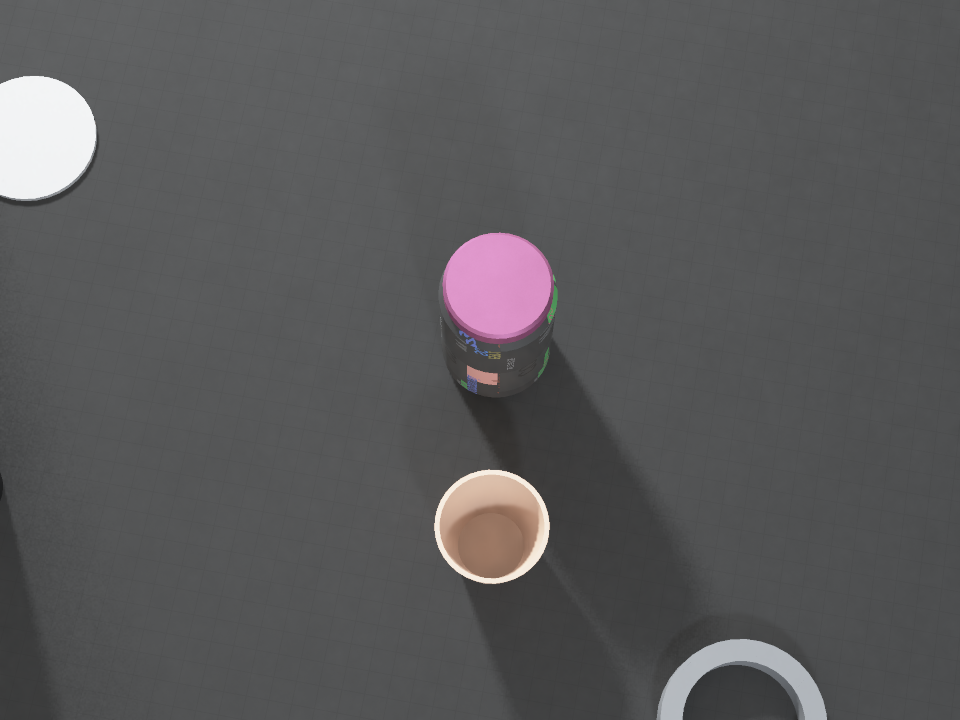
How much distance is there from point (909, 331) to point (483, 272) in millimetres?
317

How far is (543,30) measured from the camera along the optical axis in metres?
1.22

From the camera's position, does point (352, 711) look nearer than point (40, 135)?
Yes

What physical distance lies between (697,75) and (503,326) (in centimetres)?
29.7

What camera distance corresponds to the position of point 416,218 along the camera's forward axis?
1.18 m

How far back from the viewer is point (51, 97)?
1.20 metres

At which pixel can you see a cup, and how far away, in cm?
(491, 526), 111.7 cm

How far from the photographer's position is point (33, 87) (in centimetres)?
120.0

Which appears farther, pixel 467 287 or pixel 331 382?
pixel 331 382

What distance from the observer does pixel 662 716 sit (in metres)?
1.06

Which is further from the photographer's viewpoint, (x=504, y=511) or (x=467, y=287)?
(x=504, y=511)

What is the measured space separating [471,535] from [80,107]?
1.327ft

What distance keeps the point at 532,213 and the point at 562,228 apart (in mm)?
23

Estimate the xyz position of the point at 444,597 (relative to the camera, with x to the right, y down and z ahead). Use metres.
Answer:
(-0.023, 0.153, 1.108)

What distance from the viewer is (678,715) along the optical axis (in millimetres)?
1065

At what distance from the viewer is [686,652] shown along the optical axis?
3.606 ft

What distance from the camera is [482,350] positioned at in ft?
3.39

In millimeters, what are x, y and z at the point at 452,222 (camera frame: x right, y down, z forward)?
(-19, -94, 1178)
